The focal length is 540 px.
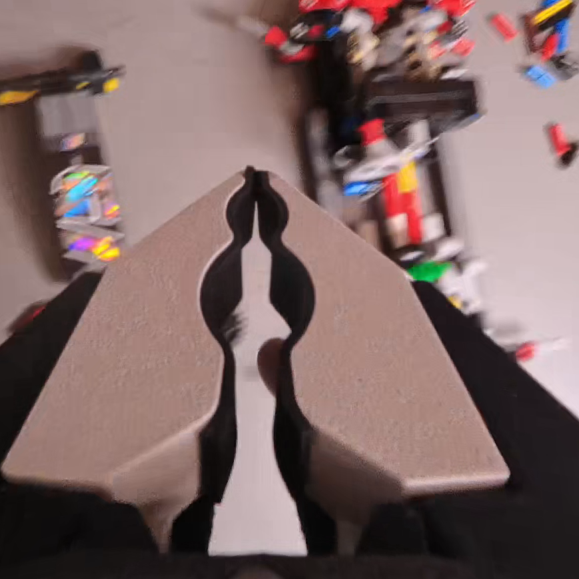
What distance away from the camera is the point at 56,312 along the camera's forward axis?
3.40 inches

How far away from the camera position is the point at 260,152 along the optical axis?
248 millimetres

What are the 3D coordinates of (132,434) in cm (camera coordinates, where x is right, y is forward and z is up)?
(-2.0, 7.0, -1.8)

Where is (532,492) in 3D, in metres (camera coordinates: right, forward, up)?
(0.028, 0.068, -0.023)

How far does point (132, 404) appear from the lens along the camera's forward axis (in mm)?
74

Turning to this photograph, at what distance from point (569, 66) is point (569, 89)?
0.012m

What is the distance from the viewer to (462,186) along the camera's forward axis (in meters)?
0.272

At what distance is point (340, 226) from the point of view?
0.109 meters

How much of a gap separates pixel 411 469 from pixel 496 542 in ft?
0.036

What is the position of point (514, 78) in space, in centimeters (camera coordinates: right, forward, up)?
(12.0, 28.3, 11.6)

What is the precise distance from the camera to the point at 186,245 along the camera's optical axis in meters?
0.102

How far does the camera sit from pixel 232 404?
0.080m

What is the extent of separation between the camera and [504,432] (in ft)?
0.242

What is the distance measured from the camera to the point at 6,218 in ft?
0.721
